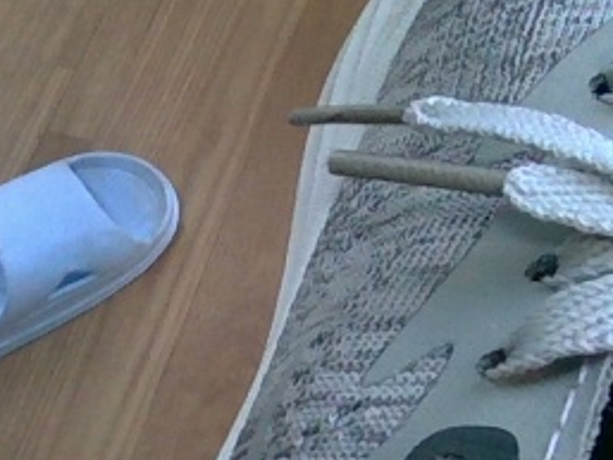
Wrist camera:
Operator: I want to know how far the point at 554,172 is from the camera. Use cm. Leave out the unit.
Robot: 9.7
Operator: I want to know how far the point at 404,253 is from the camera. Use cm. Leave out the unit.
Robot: 10.9
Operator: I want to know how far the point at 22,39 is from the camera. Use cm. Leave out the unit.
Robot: 69.1
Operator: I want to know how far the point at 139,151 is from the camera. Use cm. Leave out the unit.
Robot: 63.8
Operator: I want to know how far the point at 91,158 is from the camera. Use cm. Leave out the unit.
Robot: 60.8
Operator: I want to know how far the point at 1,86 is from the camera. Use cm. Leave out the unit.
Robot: 66.9
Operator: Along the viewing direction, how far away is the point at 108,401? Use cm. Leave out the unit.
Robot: 55.3
